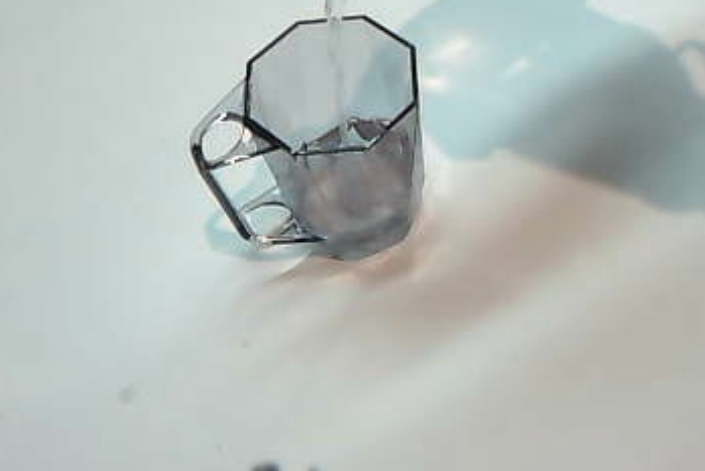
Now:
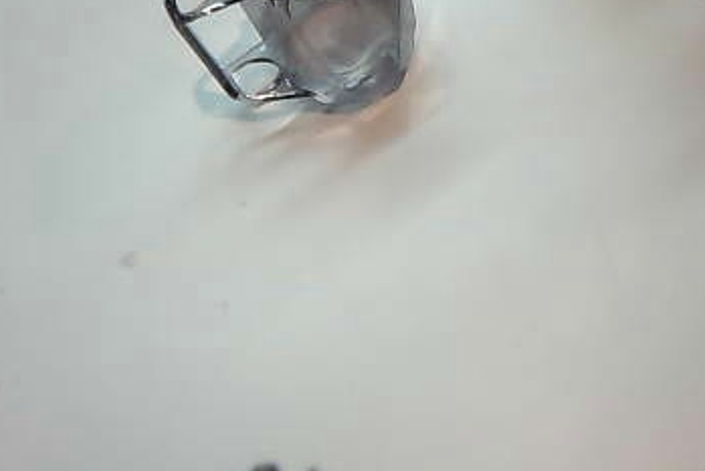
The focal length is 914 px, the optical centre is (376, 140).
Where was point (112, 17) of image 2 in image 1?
[130, 151]
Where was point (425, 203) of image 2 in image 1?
[425, 354]
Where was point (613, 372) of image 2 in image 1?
out of view
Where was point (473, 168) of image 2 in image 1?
[473, 323]
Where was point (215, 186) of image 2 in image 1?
[219, 325]
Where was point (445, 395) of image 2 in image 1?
out of view
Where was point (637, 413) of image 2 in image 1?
out of view
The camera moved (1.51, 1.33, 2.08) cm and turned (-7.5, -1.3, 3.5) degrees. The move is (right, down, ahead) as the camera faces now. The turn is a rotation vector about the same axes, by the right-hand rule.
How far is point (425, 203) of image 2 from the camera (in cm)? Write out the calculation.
Match in image 1: (425, 354)
Lens distortion: small
With the camera's turn undone = (425, 354) rotated by (7.5, 1.3, -3.5) degrees = (454, 227)
Shift in x = 454 - 425 = 29 px
Pixels from centre = 454 - 376 = 78 px
Depth = (focal length × move right - pixels from centre × move ahead) / shift = (914 × 1.51 - 78 × 2.08) / 29 = (1380.14 - 162.24) / 29 = 1217.9 / 29 = 42.0 cm
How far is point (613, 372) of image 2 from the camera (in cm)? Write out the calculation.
Match in image 1: out of view, so can't triangulate
Estimated depth ≈ 37.3 cm
